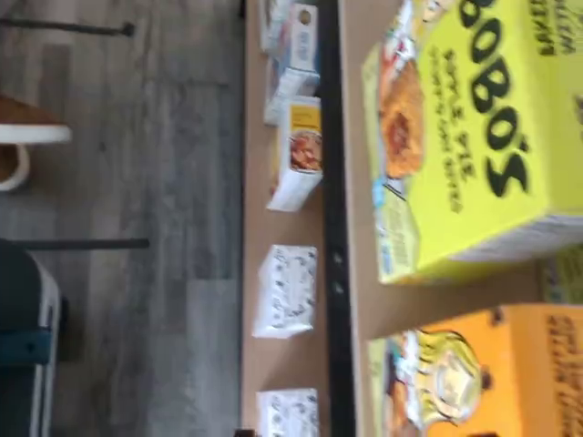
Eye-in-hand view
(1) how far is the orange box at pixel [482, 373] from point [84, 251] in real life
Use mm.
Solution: 942 mm
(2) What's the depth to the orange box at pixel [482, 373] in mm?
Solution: The camera is 193 mm from the orange box at pixel [482, 373].
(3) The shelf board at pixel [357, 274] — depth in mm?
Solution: 333 mm.
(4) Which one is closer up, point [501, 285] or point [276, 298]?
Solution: Point [501, 285] sits closer.
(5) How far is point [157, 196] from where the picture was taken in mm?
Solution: It's about 1072 mm away.
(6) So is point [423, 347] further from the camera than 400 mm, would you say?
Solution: Nope.
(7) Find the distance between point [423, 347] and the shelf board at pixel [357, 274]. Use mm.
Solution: My estimate is 94 mm.
